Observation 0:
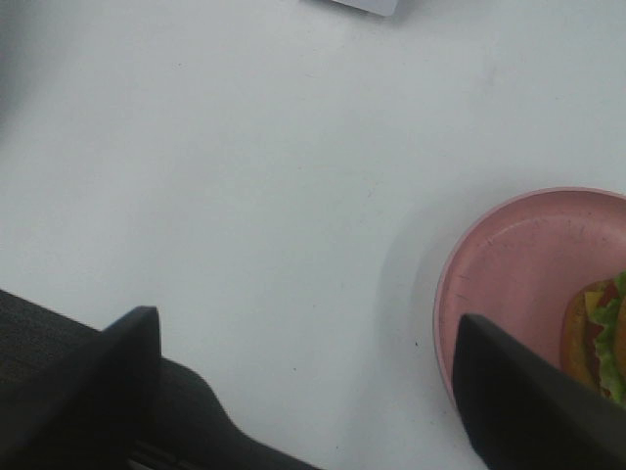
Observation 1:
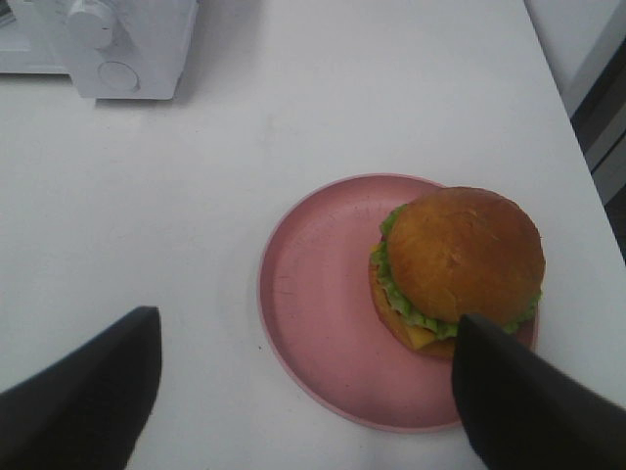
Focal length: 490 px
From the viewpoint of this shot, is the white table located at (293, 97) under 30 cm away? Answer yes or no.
No.
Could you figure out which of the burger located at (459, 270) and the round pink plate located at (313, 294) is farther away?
That would be the round pink plate.
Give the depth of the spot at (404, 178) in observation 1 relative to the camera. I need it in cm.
Roughly 42.1 cm.
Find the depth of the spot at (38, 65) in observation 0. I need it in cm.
The camera is 41.5 cm from the spot at (38, 65) in observation 0.
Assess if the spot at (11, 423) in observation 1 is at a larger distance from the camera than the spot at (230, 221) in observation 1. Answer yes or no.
No.
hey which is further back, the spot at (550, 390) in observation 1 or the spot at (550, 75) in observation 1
That would be the spot at (550, 75) in observation 1.
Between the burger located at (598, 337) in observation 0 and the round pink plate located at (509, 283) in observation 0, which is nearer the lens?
The burger is closer.
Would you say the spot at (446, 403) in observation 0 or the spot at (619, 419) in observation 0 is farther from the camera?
Farther: the spot at (446, 403) in observation 0
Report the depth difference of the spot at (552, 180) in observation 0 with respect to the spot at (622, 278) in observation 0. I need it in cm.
The gap is 8.5 cm.
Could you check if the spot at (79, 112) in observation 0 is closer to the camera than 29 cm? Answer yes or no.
No.
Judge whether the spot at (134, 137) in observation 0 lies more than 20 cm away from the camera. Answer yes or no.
Yes.
